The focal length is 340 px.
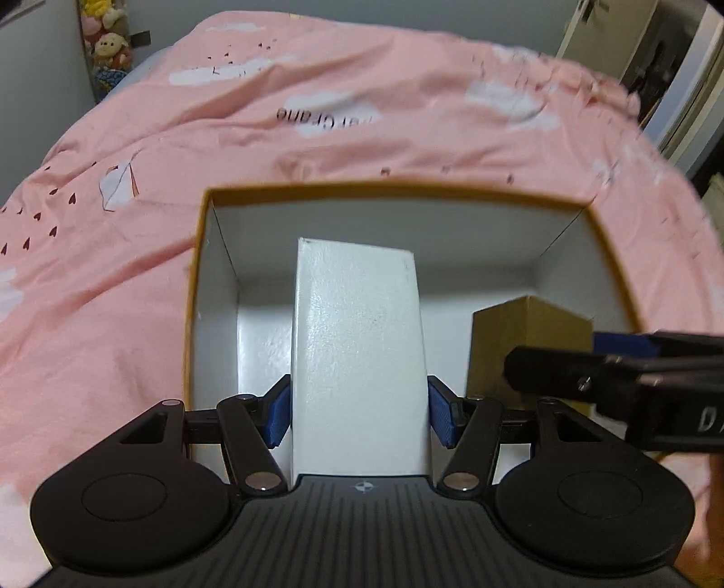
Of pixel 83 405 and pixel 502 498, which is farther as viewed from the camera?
pixel 83 405

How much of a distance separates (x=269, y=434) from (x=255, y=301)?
18.9cm

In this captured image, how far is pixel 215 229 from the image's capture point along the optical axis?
196 mm

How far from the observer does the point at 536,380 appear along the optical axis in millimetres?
112

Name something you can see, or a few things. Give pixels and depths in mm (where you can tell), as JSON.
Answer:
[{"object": "pink bedspread", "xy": [316, 113], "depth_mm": 412}, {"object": "doorway", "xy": [655, 59]}, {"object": "tall white box", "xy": [357, 343], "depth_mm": 121}, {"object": "brown box", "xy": [519, 339], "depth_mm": 132}]

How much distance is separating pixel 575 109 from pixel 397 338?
935 millimetres

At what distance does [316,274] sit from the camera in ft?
0.43

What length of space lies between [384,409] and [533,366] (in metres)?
0.06

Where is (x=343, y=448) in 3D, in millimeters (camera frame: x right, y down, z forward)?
(-6, 49, 104)

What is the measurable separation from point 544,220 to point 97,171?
0.47 metres

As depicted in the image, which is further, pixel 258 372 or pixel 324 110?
pixel 324 110

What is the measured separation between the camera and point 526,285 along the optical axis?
1.051ft

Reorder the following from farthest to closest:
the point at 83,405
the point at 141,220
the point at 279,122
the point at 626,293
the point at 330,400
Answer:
the point at 279,122, the point at 141,220, the point at 626,293, the point at 83,405, the point at 330,400

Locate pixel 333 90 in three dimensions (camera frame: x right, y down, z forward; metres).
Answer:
(-0.043, -0.306, 0.420)

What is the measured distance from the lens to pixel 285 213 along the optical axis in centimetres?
20.4

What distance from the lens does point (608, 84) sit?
30.60 inches

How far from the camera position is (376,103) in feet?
1.42

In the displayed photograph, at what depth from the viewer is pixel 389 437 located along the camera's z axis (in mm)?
108
